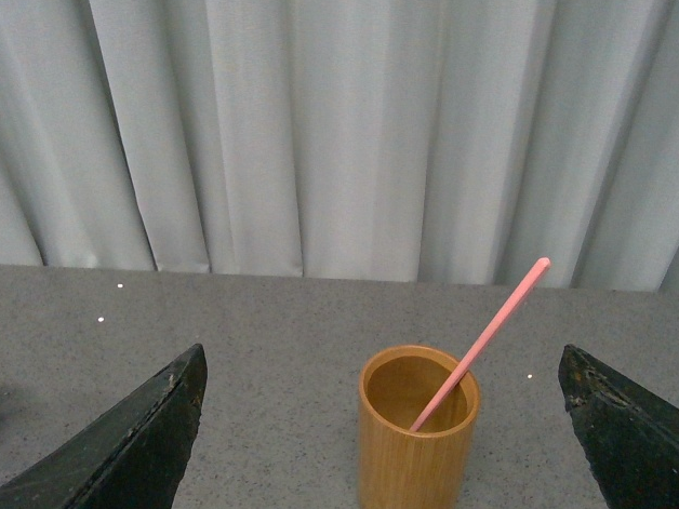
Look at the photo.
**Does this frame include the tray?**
no

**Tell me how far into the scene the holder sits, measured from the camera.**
10.3 inches

